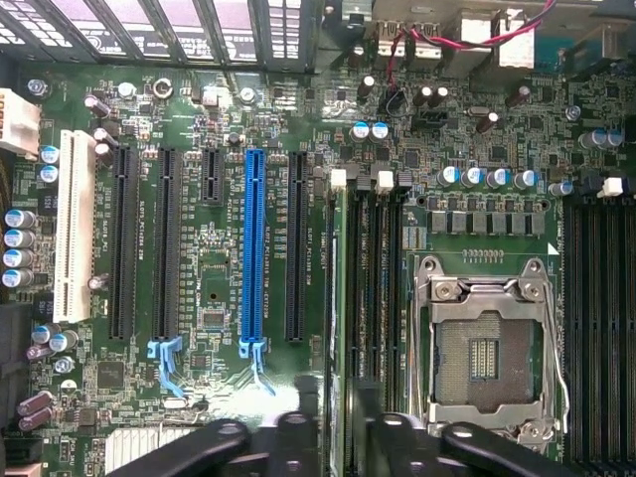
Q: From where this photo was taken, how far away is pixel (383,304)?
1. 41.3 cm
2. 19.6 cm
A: 2
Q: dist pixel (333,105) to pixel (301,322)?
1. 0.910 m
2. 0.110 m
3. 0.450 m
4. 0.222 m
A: 2
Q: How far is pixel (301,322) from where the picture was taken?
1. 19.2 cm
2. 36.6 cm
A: 1
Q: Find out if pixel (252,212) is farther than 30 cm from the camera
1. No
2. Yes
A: 1
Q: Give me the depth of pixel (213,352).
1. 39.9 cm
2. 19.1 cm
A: 2
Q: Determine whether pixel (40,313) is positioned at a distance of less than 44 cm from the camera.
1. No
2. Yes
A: 2
